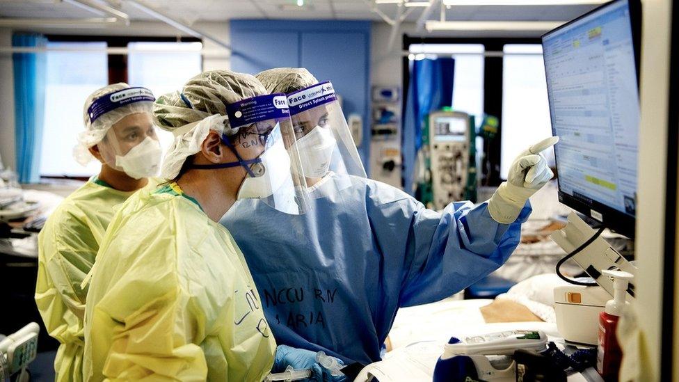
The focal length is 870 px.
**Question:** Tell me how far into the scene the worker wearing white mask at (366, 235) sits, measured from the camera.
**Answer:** 193 cm

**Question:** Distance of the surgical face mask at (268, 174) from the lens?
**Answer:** 174 cm

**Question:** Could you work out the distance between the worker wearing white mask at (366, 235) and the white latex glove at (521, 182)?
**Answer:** 38 cm

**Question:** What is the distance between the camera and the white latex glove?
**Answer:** 172 cm

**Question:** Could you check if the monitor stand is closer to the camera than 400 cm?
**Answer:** yes

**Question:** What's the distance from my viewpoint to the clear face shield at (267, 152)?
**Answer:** 173 cm

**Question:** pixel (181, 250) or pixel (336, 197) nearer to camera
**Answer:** pixel (181, 250)

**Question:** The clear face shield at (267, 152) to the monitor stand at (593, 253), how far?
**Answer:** 66 cm

